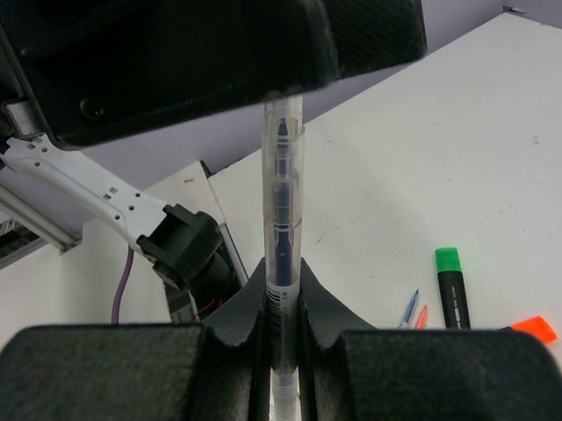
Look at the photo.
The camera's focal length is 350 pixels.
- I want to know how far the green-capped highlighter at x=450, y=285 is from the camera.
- 39.1 centimeters
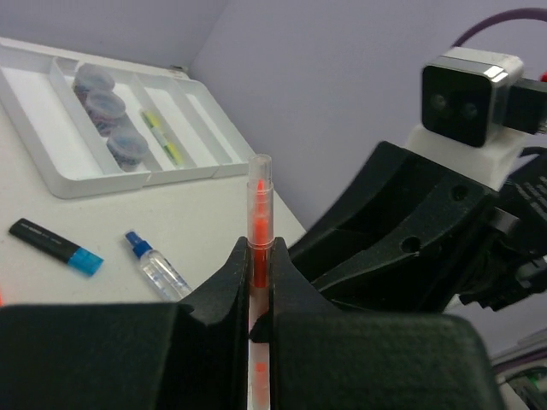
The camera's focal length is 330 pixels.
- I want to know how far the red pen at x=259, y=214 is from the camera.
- 11.6 centimeters
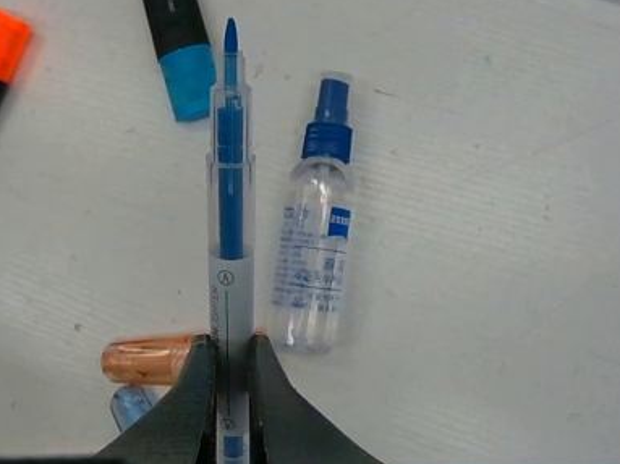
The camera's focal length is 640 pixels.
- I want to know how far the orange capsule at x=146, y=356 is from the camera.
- 30.6 centimeters
